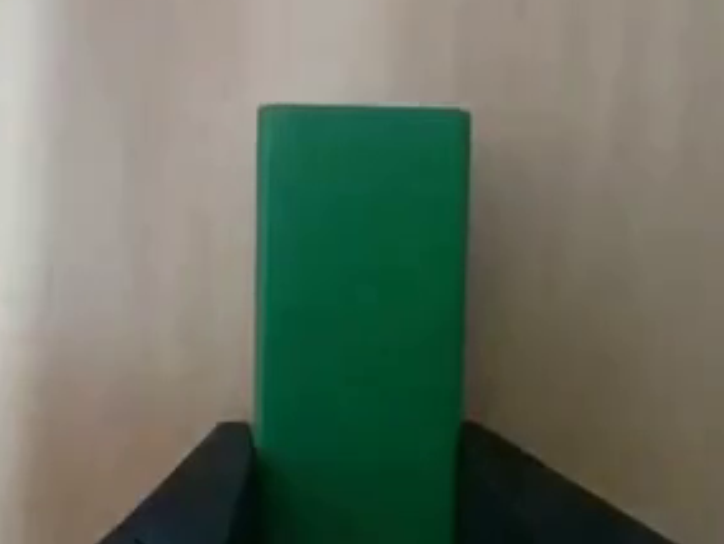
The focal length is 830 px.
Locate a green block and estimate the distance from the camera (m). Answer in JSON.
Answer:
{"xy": [362, 367], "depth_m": 0.093}

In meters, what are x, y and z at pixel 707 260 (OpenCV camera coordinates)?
(0.046, -0.001, 0.118)

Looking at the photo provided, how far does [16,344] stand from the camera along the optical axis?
0.110 m

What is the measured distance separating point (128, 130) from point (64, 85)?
0.035 feet

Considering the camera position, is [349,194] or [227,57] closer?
[349,194]

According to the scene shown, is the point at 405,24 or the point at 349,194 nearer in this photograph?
the point at 349,194

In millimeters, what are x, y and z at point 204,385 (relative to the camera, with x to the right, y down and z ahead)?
(-22, 16, 112)

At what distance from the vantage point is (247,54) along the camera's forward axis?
0.112 meters

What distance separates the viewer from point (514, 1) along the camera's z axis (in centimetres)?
11.5

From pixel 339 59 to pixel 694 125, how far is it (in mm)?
49

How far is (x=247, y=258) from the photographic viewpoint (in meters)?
0.112

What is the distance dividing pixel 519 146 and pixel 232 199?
0.039 m

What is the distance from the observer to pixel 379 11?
4.48 inches

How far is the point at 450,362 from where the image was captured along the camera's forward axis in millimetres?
94

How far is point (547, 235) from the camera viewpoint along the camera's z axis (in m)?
0.116

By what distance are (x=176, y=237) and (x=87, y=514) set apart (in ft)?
0.135

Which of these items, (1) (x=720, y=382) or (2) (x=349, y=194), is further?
(1) (x=720, y=382)

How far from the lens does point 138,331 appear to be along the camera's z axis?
0.364ft
